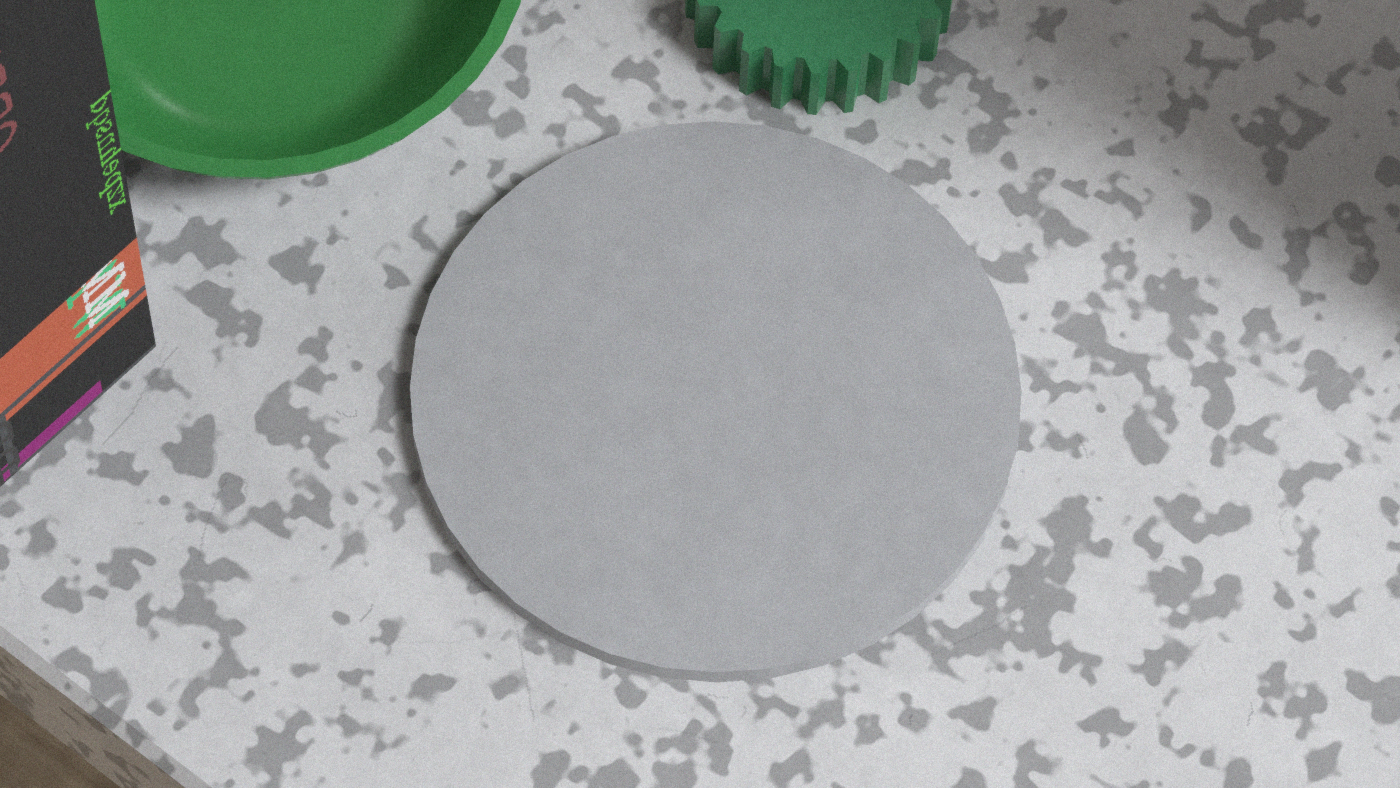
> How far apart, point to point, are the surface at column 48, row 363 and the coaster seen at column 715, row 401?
10.2 centimetres
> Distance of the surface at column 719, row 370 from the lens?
72.5 centimetres
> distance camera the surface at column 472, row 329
72.7 centimetres
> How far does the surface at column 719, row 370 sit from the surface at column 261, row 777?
9.5 centimetres
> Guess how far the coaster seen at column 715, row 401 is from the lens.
72.2 centimetres
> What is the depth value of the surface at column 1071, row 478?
72.2 centimetres
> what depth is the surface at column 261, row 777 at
69.8 centimetres
